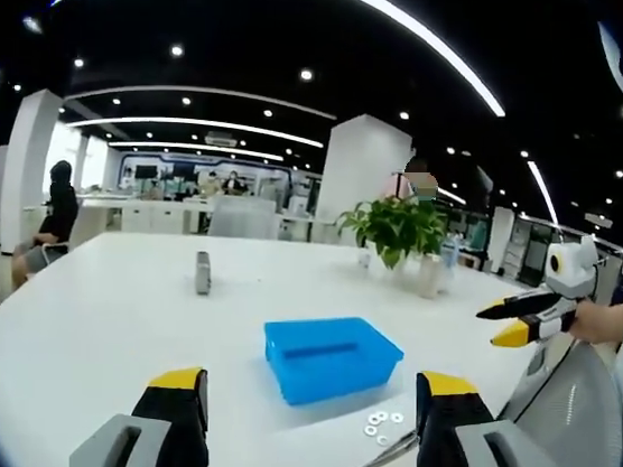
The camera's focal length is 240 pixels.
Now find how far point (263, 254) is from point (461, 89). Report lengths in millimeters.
about 2795 mm
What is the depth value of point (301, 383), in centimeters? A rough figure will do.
about 21 cm
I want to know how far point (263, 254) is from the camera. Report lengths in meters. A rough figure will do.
about 0.89 m
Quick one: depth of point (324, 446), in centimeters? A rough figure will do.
about 16 cm
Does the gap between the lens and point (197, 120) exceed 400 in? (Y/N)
N
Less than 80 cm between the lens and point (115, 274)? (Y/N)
Y
